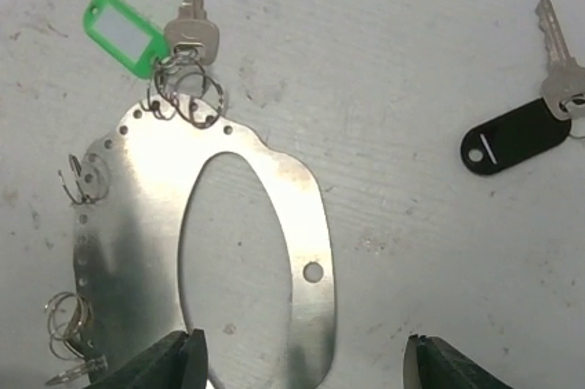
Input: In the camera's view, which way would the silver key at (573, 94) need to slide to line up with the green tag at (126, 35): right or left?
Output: left
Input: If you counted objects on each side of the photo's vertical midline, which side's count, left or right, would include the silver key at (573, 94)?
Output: right
